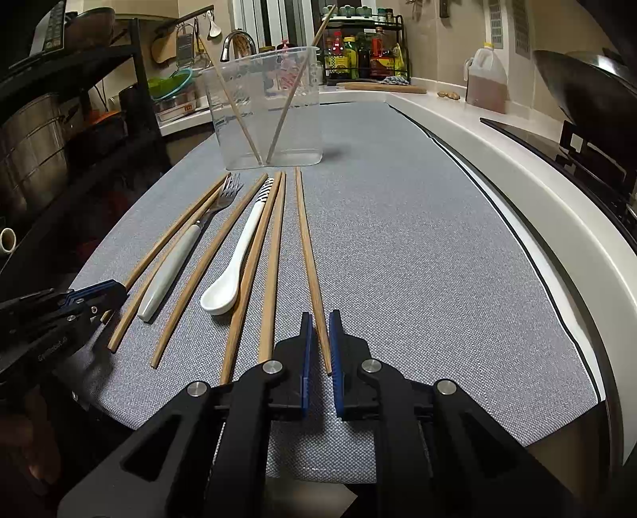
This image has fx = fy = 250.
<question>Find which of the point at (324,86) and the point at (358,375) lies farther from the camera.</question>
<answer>The point at (324,86)</answer>
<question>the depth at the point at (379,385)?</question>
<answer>0.069 m</answer>
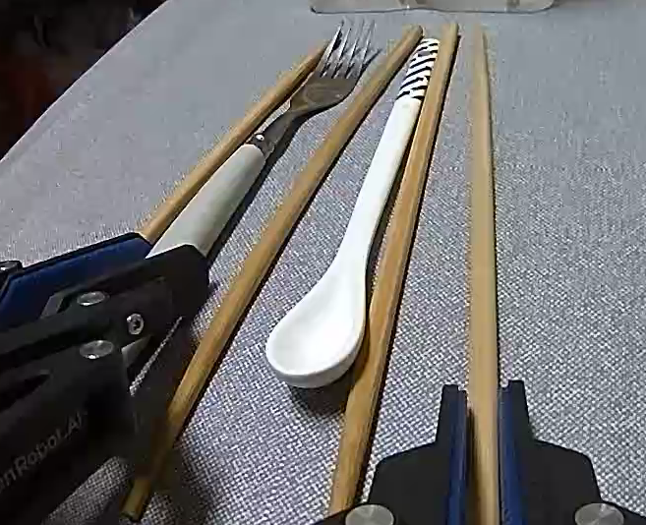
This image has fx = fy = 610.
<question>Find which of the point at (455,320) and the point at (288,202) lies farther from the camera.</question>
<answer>The point at (288,202)</answer>
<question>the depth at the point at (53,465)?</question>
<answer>0.088 m</answer>
